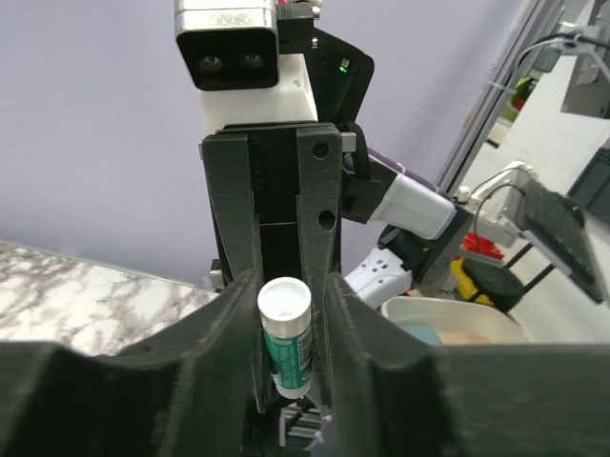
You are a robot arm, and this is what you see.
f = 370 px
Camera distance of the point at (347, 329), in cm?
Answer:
I'd estimate 8.7 cm.
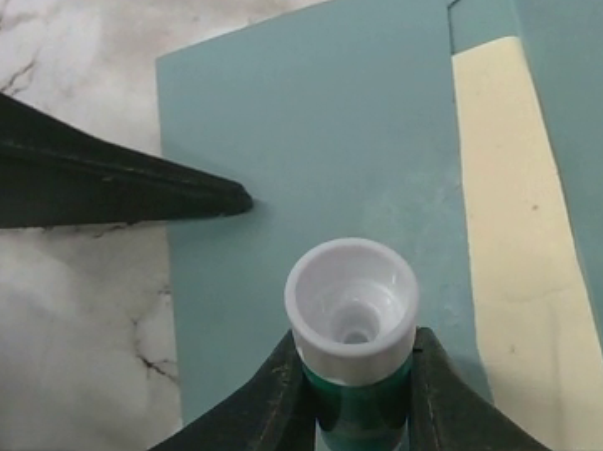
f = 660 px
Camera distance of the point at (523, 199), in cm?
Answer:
I'd estimate 16.0 cm.
